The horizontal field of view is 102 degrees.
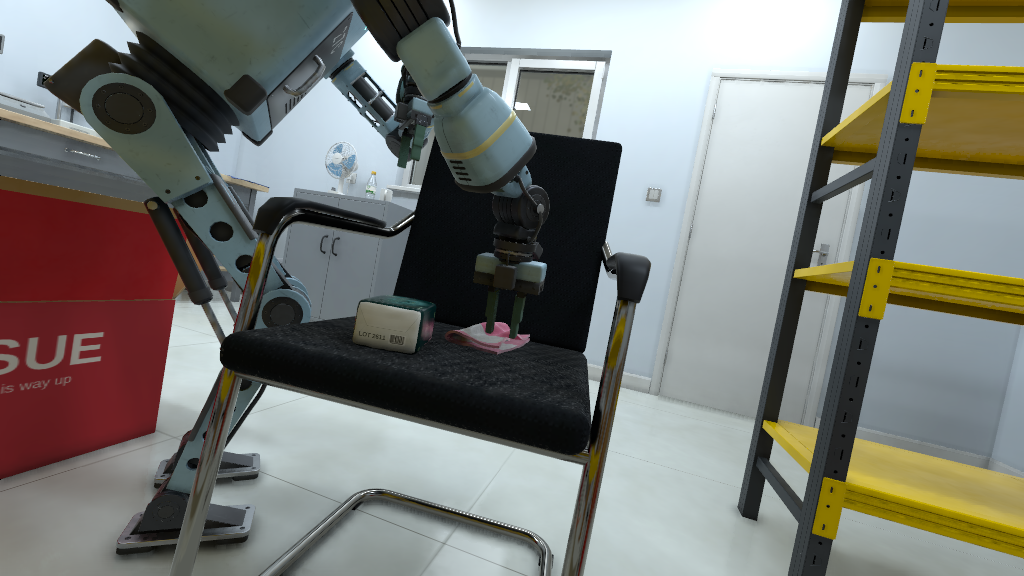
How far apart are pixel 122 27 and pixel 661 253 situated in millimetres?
3769

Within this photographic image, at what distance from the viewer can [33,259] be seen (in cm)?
81.0

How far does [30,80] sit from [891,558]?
441.0cm

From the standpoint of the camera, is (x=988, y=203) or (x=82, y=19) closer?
(x=988, y=203)

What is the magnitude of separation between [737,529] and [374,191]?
2.703 m

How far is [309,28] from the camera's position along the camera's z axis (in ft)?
2.379

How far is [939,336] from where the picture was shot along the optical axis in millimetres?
2216

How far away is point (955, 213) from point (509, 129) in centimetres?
289.3

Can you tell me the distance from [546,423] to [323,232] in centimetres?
270.2

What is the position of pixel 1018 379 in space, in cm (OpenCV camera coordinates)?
(255.1, 46.1, 208.3)

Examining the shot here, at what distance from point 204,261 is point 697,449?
6.045ft

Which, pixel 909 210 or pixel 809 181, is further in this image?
pixel 909 210

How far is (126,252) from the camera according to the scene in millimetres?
956

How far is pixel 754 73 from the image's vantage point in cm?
247.0

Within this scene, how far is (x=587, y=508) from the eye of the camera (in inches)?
18.32

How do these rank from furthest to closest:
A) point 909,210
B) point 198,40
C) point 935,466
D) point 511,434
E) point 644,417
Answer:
point 909,210, point 644,417, point 935,466, point 198,40, point 511,434

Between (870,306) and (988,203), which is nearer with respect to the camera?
(870,306)

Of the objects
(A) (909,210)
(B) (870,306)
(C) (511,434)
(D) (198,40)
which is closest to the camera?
(C) (511,434)

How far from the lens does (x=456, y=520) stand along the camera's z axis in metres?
0.955

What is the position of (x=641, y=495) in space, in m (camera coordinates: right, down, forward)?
(0.393, 0.630, 1.255)

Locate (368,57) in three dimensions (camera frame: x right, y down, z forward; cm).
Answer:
(-112.1, -180.0, 323.1)

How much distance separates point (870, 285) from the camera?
0.823m

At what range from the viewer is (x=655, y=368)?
2595 mm
